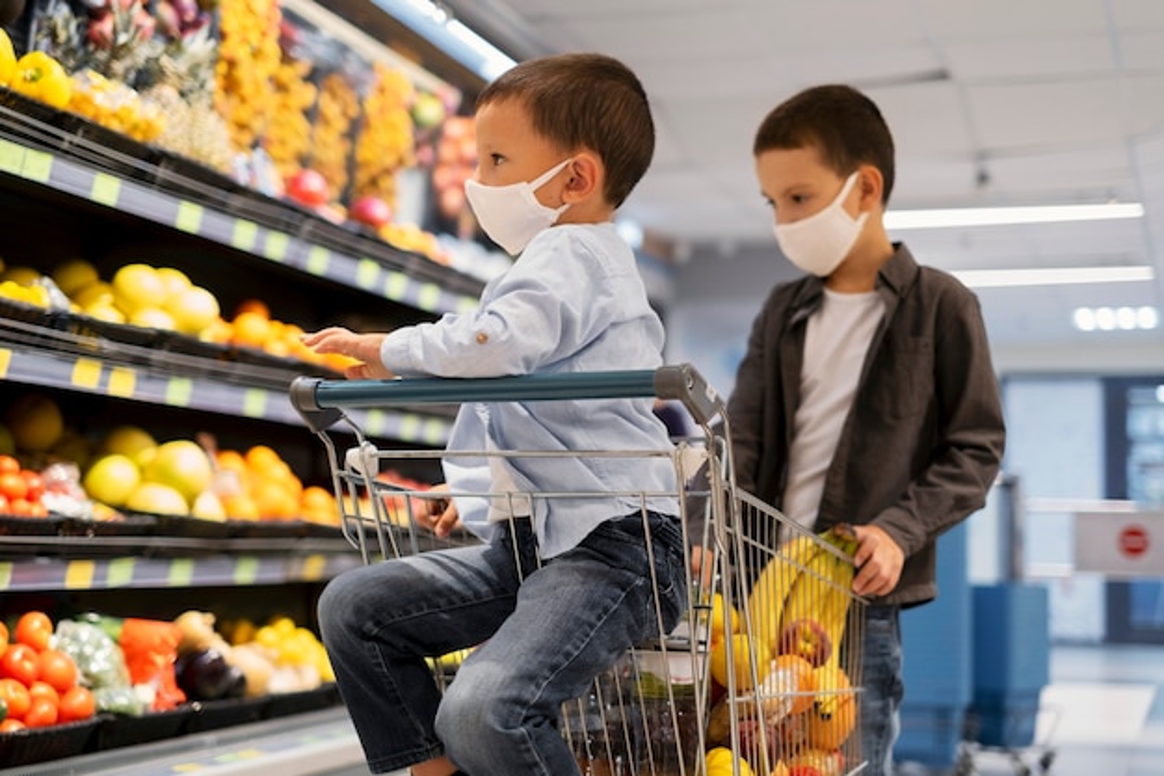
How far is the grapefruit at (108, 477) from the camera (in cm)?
369.9
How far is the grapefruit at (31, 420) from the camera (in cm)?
376.6
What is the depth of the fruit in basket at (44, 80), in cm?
330.9
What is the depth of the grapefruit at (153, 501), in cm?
373.1
